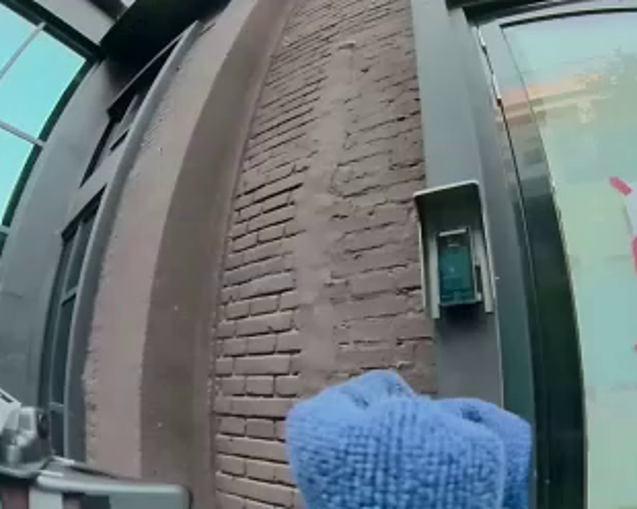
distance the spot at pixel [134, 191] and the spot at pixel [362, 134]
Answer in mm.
1050
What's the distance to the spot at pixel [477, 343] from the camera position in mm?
500
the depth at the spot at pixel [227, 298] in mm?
1134
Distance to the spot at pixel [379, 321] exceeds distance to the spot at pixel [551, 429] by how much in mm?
296
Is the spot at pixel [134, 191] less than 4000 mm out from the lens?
Yes.
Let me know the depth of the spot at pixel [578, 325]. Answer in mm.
531
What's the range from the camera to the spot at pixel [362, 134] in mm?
1083
